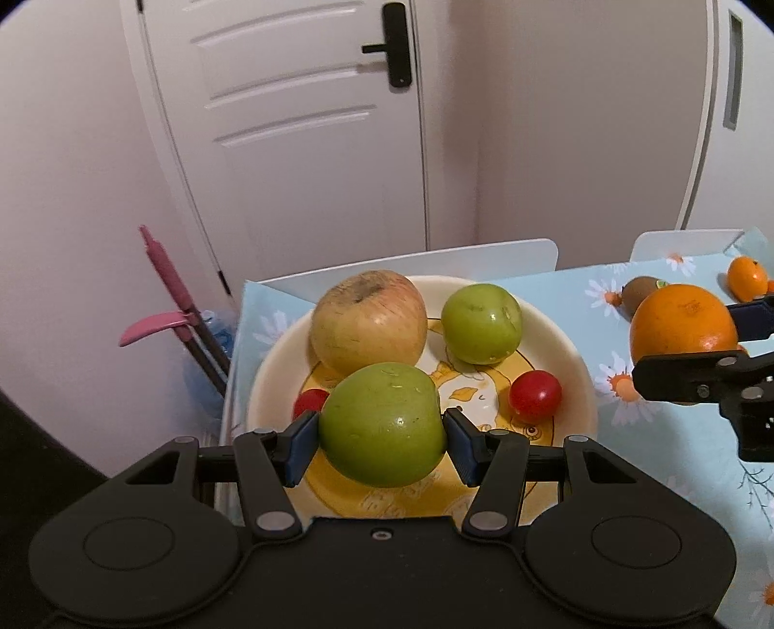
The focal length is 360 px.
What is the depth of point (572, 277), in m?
0.30
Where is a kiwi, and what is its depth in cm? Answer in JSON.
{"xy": [641, 287], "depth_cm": 24.7}
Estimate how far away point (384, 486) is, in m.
0.13
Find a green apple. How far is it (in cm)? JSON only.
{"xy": [382, 435], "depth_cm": 12.3}
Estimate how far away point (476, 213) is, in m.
1.23
